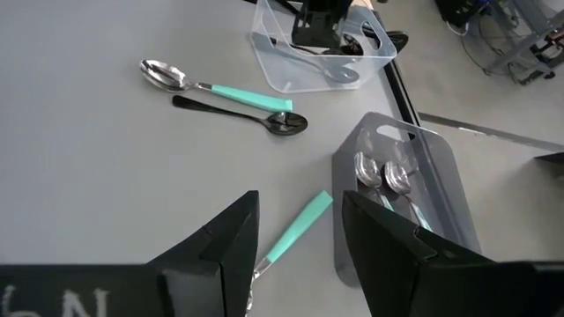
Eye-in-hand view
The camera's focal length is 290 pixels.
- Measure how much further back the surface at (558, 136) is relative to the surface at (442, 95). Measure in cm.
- about 41.7 centimetres
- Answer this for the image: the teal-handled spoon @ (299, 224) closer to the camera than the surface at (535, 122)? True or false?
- true
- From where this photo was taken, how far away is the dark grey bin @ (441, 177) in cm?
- about 38.1 centimetres
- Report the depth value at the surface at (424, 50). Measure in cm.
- about 252.7 centimetres
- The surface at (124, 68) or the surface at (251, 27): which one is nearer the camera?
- the surface at (124, 68)
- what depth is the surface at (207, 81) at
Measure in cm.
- about 37.5 centimetres
